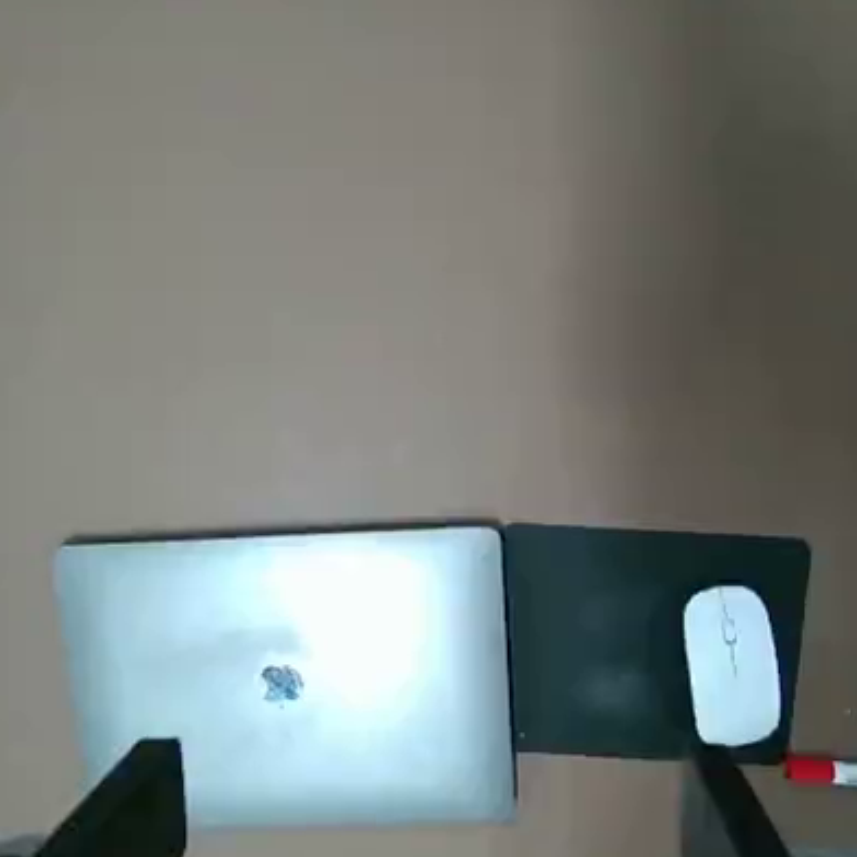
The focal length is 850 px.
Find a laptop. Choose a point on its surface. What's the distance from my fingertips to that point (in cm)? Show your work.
Where the fingertips would meet: at (439, 750), depth ≈ 15.6 cm
Laptop: at (322, 670), depth ≈ 57.8 cm
Forward = object depth - fingertip depth = 57.8 - 15.6 = 42.2 cm
Right of the fingertips ≈ -10.2 cm
Down from the fingertips ≈ 8.2 cm
Straight-line distance = √(forward² + right² + down²) = √(42.2² + (-10.2)² + 8.2²) = 44.2 cm
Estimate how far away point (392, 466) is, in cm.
56.5
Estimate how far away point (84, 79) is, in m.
0.531
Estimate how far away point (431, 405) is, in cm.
55.8
